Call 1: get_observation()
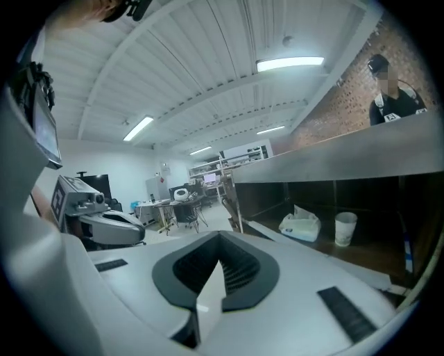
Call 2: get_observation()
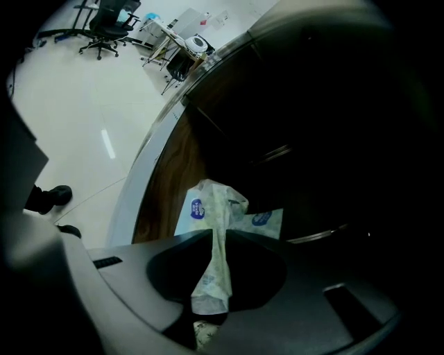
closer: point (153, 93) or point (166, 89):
point (153, 93)
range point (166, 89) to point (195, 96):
1.84 meters
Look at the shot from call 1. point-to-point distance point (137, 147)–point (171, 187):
1.86 meters
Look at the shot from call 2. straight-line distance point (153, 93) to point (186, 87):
1.62 meters
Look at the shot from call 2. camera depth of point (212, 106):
0.28 meters
